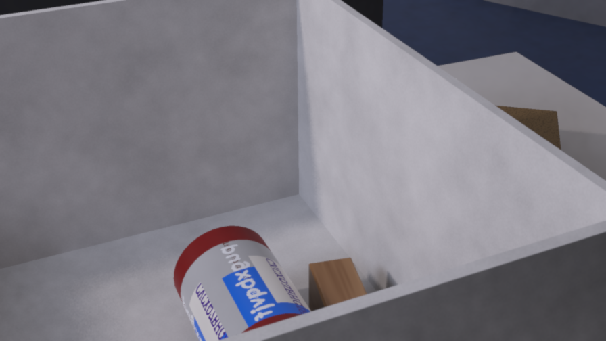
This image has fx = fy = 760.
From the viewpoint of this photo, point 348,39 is 43.6 cm away.
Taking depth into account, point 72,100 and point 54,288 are 12.0 cm apart.
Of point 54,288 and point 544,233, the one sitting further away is point 54,288.
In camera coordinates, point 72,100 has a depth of 46.5 cm.
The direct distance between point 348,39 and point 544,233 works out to 17.8 cm.
